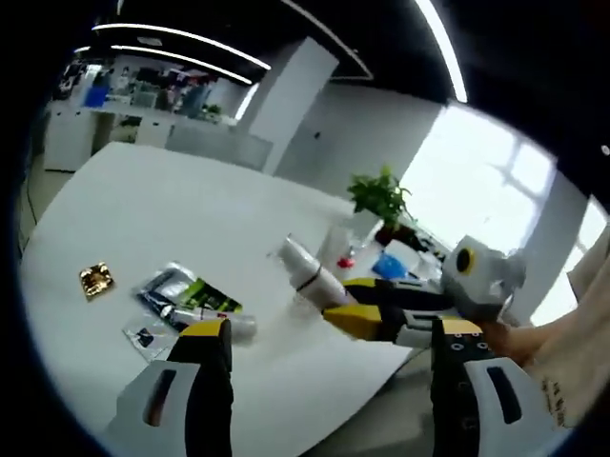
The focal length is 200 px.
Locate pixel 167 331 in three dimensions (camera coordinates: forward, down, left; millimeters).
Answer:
(183, 130, 211)

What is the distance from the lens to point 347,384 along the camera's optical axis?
0.262 metres

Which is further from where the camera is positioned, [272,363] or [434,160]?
[434,160]

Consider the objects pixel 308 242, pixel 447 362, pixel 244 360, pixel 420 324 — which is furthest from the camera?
pixel 308 242

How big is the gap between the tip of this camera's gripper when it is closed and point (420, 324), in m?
0.086

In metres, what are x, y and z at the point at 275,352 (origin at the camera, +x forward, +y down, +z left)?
(0.262, 0.179, 0.075)

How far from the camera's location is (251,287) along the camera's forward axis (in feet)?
1.173

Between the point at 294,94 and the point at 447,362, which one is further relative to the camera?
the point at 294,94

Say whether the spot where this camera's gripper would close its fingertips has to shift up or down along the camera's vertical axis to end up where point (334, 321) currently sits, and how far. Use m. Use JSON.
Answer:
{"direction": "down", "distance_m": 0.023}

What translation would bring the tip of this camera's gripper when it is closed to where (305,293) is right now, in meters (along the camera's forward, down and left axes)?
(0.042, 0.000, 0.014)

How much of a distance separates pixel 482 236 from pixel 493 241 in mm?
143

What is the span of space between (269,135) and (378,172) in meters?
1.560

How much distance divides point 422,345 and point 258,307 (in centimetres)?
27.4

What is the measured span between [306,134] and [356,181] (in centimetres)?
255.5

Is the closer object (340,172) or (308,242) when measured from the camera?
(308,242)

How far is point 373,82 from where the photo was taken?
2.456 metres

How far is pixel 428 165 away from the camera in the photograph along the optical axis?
208.8cm

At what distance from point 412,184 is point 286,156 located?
2265 millimetres

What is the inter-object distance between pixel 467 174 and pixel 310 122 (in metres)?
2.619

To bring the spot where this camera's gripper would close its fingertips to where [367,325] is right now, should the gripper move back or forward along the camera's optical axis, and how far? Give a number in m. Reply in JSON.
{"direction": "forward", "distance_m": 0.024}

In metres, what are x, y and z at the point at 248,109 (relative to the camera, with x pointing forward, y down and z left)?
(2.279, -1.753, 1.076)

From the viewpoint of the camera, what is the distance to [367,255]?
2.695ft

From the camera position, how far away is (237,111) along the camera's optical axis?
13.841 ft

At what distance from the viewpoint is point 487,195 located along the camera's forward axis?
1.668m

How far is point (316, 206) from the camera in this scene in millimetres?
1108

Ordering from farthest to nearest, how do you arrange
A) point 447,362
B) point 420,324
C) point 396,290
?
point 396,290 > point 420,324 > point 447,362

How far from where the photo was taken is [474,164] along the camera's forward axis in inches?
68.94
